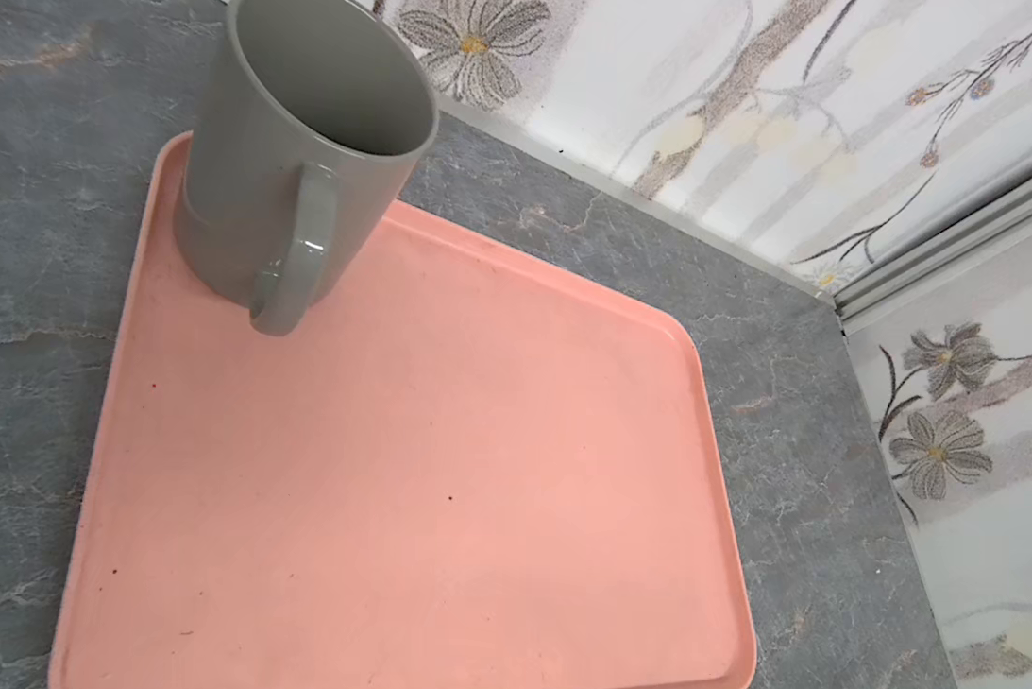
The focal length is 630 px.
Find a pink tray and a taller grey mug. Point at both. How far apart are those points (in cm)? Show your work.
Pink tray: pixel (414, 508), depth ≈ 31.8 cm
Taller grey mug: pixel (287, 134), depth ≈ 22.1 cm
Gap across the image ≈ 13.9 cm
Depth gap = 31.8 - 22.1 = 9.7 cm
Straight-line distance = sqrt(gap across the image^2 + depth gap^2) = sqrt(13.9^2 + 9.7^2) = 16.9 cm
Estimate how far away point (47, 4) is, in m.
0.298
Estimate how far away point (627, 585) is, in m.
0.391
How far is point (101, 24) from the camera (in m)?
0.311
